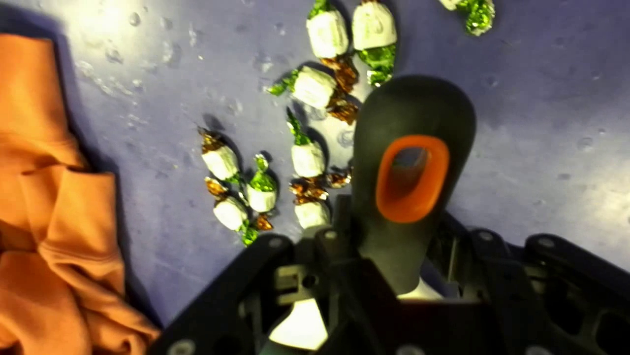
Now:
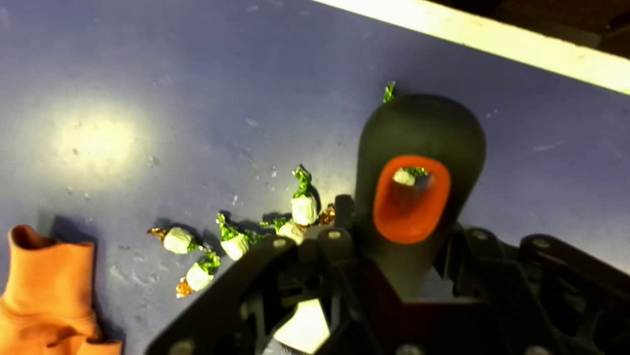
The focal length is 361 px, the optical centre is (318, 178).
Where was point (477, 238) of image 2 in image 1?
on the gripper
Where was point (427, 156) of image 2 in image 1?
moved
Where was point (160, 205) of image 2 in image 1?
out of view
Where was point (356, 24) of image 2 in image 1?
out of view
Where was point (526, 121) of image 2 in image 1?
out of view
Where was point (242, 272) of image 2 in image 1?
on the gripper
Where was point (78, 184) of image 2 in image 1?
out of view
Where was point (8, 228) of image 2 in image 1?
out of view
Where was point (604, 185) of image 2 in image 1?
out of view
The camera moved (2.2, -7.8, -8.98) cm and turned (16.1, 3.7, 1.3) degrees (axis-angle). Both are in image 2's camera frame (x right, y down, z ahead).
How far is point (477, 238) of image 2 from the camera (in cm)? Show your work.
Same point in image 1: it moves with the camera, so can't triangulate
Estimated depth: about 12.4 cm
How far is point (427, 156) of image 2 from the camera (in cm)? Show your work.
Same point in image 1: it moved, so can't triangulate
Estimated depth: about 10.7 cm
